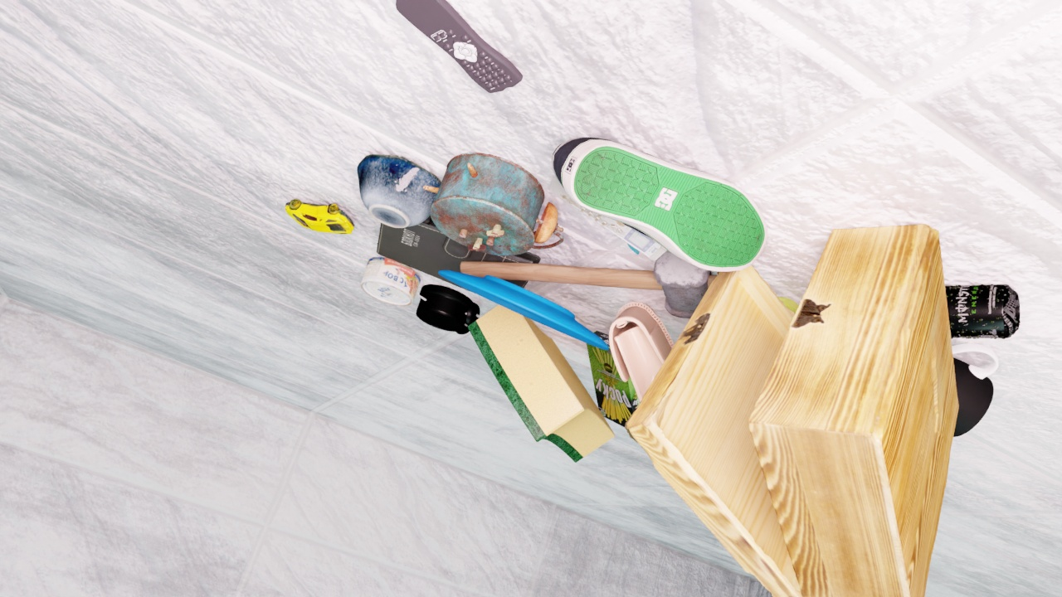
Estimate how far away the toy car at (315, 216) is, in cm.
104.2
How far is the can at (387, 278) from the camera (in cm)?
116.9
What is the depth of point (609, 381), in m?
1.149
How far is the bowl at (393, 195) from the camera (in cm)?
88.7
